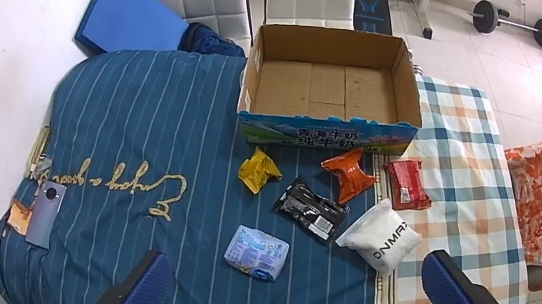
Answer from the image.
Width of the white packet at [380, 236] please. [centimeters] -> Roughly 9 cm.
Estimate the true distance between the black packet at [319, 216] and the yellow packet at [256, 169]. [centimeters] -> 13 cm
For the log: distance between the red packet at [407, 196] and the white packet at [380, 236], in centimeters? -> Looks like 11 cm.
